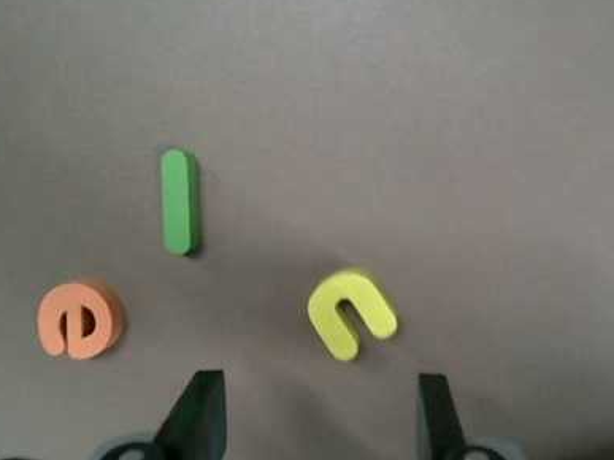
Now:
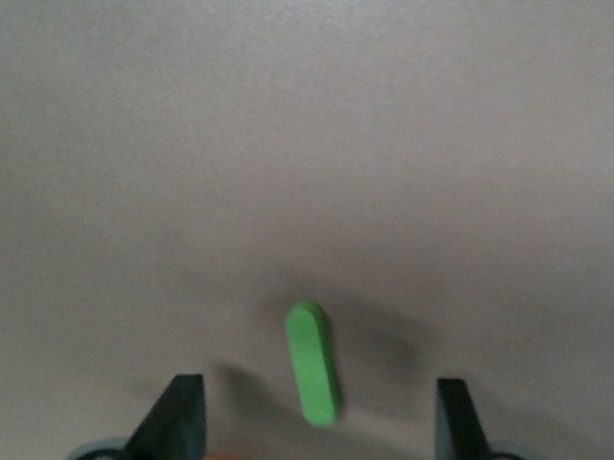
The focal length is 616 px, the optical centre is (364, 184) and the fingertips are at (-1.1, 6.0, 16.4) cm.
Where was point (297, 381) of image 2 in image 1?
[163, 212]
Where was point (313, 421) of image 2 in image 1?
[171, 249]
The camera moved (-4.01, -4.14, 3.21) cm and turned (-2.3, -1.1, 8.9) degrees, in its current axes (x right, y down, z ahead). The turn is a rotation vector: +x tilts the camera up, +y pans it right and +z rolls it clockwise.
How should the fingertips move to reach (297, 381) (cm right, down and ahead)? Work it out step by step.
Same point in image 1: (163, 212)
Lens distortion: small
Without the rotation = (163, 212) rotated by (2.3, 1.1, -8.9) degrees = (181, 217)
Parallax in y = 217 - 381 = -164 px
Pixels from centre = 217 - 184 = 33 px
Depth = (focal length * move down - pixels from centre * move ahead) / parallax = (616 * (-4.14) - 33 * 3.21) / (-164) = (-2550.24 - 105.93) / (-164) = -2656.17 / (-164) = 16.2 cm
Right of the camera = (x - centre x) * depth / focal length = (297 - 364) * 16.2 / 616 = -1.8 cm
Down from the camera = (y - centre y) * depth / focal length = (381 - 184) * 16.2 / 616 = 5.2 cm
Offset = (right, down, depth) - fingertips = (-1.8, 5.2, 16.2) - (-1.1, 6.0, 16.4) = (-0.7, -0.8, -0.2) cm
If I closed now, would that point be between the fingertips? yes
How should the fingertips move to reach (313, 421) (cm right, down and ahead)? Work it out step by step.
Same point in image 1: (171, 249)
Lens distortion: small
Without the rotation = (171, 249) rotated by (2.3, 1.1, -8.9) degrees = (195, 252)
Parallax in y = 252 - 421 = -169 px
Pixels from centre = 252 - 184 = 68 px
Depth = (focal length * move down - pixels from centre * move ahead) / parallax = (616 * (-4.14) - 68 * 3.21) / (-169) = (-2550.24 - 218.28) / (-169) = -2768.52 / (-169) = 16.4 cm
Right of the camera = (x - centre x) * depth / focal length = (313 - 364) * 16.4 / 616 = -1.4 cm
Down from the camera = (y - centre y) * depth / focal length = (421 - 184) * 16.4 / 616 = 6.3 cm
Offset = (right, down, depth) - fingertips = (-1.4, 6.3, 16.4) - (-1.1, 6.0, 16.4) = (-0.3, 0.3, 0.0) cm
If I closed now, would that point be between the fingertips? yes
